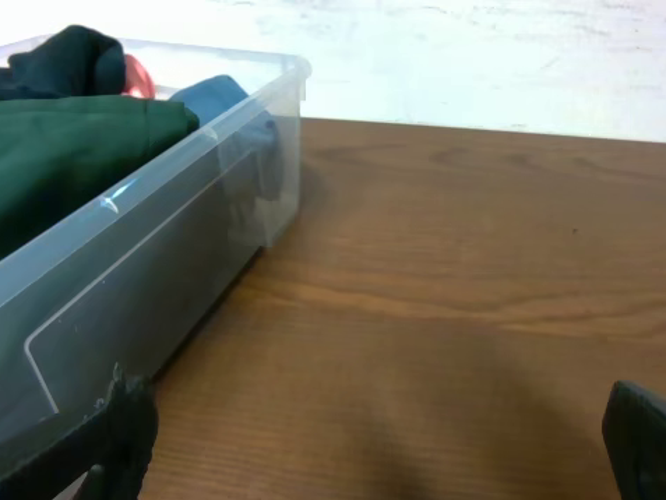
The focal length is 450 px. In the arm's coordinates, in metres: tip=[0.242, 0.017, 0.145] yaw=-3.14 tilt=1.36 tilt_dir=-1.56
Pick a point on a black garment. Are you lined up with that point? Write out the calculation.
Black garment: pixel (74, 67)
Spot straight below the gripper: below the image
Offset right in the image: about -0.231 m
Offset up in the image: about 0.290 m
Image right, in the arm's axes = (cos(yaw), sin(yaw)) = (cos(-3.14), sin(-3.14)) = (-1.000, -0.002)
Image up, in the arm's axes = (-sin(yaw), cos(yaw)) = (0.002, -1.000)
Move = offset right * image right + offset up * image up = -0.231 * (-1.000, -0.002) + 0.290 * (0.002, -1.000) = (0.232, -0.290) m
Target = tip + move = (0.242, 0.017) + (0.232, -0.290) = (0.474, -0.273) m
Distance to move = sqrt(0.232^2 + (-0.290)^2) = 0.371 m
Lined up (within 0.02 m)? 0.371 >= 0.02, so no
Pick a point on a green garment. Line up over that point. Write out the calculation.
Green garment: pixel (35, 154)
Spot straight below the gripper: below the image
Offset right in the image: about -0.171 m
Offset up in the image: about 0.147 m
Image right, in the arm's axes = (cos(yaw), sin(yaw)) = (cos(-3.14), sin(-3.14)) = (-1.000, -0.002)
Image up, in the arm's axes = (-sin(yaw), cos(yaw)) = (0.002, -1.000)
Move = offset right * image right + offset up * image up = -0.171 * (-1.000, -0.002) + 0.147 * (0.002, -1.000) = (0.171, -0.147) m
Target = tip + move = (0.242, 0.017) + (0.171, -0.147) = (0.413, -0.130) m
Distance to move = sqrt(0.171^2 + (-0.147)^2) = 0.225 m
Lined up before moving (within 0.02 m)? 0.225 >= 0.02, so no
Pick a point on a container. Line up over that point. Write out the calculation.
Container: pixel (91, 302)
Spot straight below the gripper: below the image
Offset right in the image: about -0.136 m
Offset up in the image: about 0.096 m
Image right, in the arm's axes = (cos(yaw), sin(yaw)) = (cos(-3.14), sin(-3.14)) = (-1.000, -0.002)
Image up, in the arm's axes = (-sin(yaw), cos(yaw)) = (0.002, -1.000)
Move = offset right * image right + offset up * image up = -0.136 * (-1.000, -0.002) + 0.096 * (0.002, -1.000) = (0.136, -0.096) m
Target = tip + move = (0.242, 0.017) + (0.136, -0.096) = (0.378, -0.079) m
Distance to move = sqrt(0.136^2 + (-0.096)^2) = 0.166 m
Lined up before moving (within 0.02 m)? 0.166 >= 0.02, so no
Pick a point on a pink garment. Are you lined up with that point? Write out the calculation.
Pink garment: pixel (140, 84)
Spot straight below the gripper: below the image
Offset right in the image: about -0.206 m
Offset up in the image: about 0.330 m
Image right, in the arm's axes = (cos(yaw), sin(yaw)) = (cos(-3.14), sin(-3.14)) = (-1.000, -0.002)
Image up, in the arm's axes = (-sin(yaw), cos(yaw)) = (0.002, -1.000)
Move = offset right * image right + offset up * image up = -0.206 * (-1.000, -0.002) + 0.330 * (0.002, -1.000) = (0.207, -0.330) m
Target = tip + move = (0.242, 0.017) + (0.207, -0.330) = (0.449, -0.313) m
Distance to move = sqrt(0.207^2 + (-0.330)^2) = 0.390 m
Lined up (within 0.02 m)? 0.390 >= 0.02, so no
